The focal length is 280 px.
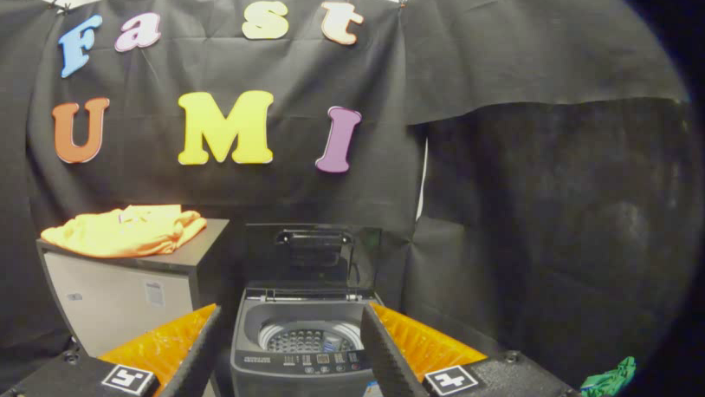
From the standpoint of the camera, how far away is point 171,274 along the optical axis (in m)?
0.392

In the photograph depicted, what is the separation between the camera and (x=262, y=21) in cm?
88.8

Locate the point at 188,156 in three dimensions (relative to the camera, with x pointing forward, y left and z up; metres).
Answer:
(0.897, 0.601, 0.184)

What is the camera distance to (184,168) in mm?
905

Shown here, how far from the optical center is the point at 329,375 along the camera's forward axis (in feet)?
1.514

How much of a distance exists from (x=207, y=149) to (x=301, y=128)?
0.372m

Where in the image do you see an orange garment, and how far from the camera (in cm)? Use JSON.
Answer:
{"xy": [126, 230], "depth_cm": 43.4}

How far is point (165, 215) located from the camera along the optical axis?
0.549m

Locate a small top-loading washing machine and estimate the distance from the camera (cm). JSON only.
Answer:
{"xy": [302, 388], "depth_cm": 46.1}

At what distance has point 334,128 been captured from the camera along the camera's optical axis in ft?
3.523

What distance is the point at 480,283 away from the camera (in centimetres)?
82.5

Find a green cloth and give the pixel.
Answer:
(610, 379)

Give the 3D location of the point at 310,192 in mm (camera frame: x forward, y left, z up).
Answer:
(1103, 166, 26)

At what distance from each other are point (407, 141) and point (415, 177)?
0.553ft

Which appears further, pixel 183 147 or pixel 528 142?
pixel 183 147

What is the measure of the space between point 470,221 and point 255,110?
894 mm

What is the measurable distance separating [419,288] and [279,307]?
62.4 centimetres

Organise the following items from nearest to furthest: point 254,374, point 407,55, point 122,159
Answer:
point 254,374 → point 122,159 → point 407,55

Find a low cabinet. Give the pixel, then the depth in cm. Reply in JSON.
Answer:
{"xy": [130, 291], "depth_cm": 37.8}

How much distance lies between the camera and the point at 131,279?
37.3 centimetres

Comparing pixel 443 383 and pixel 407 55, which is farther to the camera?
pixel 407 55
